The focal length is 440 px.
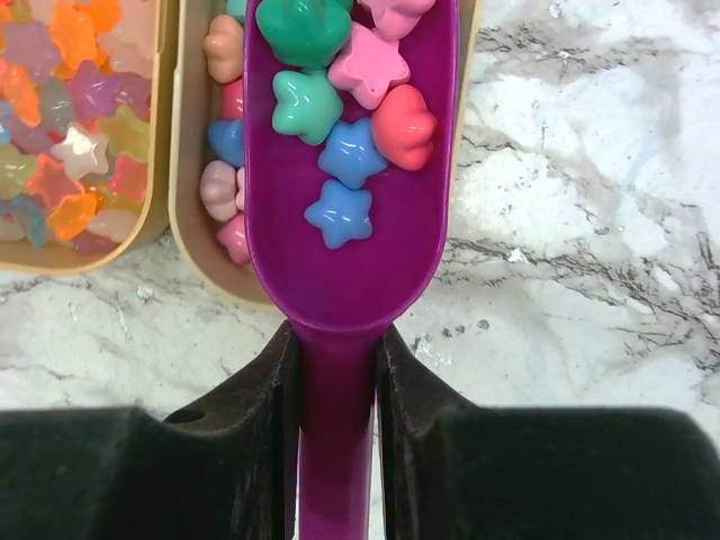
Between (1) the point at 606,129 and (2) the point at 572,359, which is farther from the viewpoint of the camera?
(2) the point at 572,359

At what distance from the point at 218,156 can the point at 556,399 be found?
20.4 cm

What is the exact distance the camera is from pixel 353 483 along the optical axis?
0.440ft

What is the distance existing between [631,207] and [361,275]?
154 mm

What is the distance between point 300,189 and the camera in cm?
14.0

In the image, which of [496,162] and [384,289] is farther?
[496,162]

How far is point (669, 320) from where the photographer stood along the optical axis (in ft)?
0.741

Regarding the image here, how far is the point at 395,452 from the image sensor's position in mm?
80

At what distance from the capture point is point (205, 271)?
16.5 cm

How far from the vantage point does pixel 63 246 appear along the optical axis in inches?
7.10

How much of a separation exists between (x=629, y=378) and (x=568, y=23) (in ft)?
0.584

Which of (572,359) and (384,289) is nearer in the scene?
(384,289)

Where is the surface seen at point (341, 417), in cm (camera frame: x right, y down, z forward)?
(-0.6, 4.2, 12.9)

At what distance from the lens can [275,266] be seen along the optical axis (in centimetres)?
13.3

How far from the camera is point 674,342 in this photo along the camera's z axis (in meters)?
0.229

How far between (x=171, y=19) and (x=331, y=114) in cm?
7.2

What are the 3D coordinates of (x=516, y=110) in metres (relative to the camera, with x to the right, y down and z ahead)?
(0.070, -0.074, 0.199)

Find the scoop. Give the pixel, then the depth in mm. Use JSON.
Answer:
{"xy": [338, 270], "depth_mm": 138}
